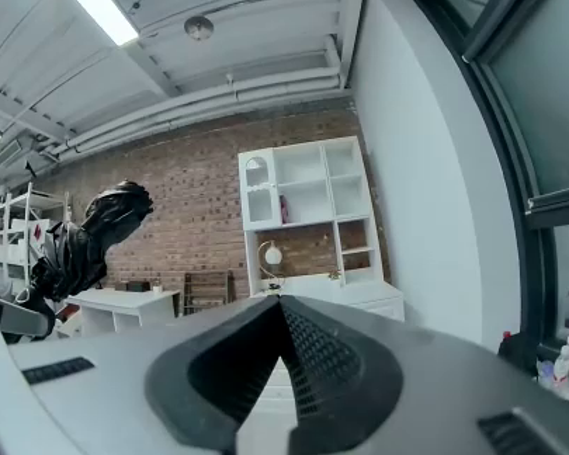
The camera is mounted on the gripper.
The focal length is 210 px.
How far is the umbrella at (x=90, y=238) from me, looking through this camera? From the viewpoint of this photo, the umbrella at (x=90, y=238) is 0.228 m away.
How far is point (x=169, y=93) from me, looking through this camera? From the viewpoint of this photo, point (x=169, y=93) is 1.818 m away.
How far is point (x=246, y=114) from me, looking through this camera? From the viewpoint of this photo, point (x=246, y=114) is 2.042 m away.
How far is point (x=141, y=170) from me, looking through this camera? From the viewpoint of this photo, point (x=141, y=170) is 2.167 m away.
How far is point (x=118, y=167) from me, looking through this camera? From the viewpoint of this photo, point (x=118, y=167) is 2.222 m away.
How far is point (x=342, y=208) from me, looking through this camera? From the viewpoint of this photo, point (x=342, y=208) is 1.796 m away.
